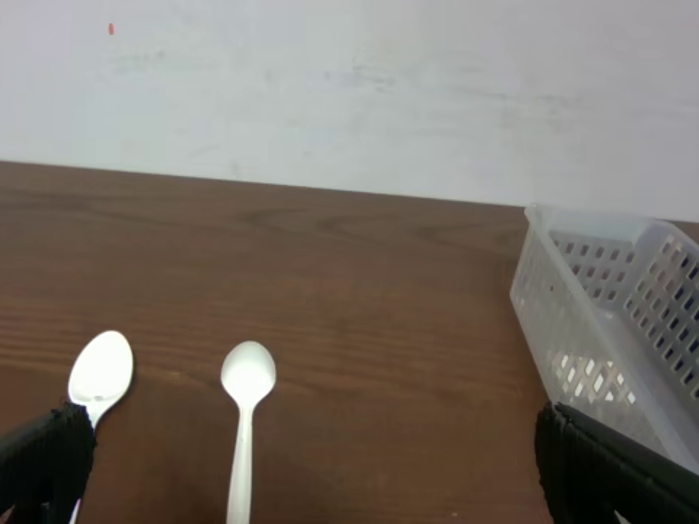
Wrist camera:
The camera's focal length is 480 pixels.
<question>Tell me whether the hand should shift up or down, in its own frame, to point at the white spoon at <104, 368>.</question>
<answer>down</answer>
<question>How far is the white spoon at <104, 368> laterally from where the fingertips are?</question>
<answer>left 5.2 inches</answer>
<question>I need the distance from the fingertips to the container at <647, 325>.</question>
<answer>16.5 inches</answer>
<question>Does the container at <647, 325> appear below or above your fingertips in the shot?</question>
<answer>above</answer>
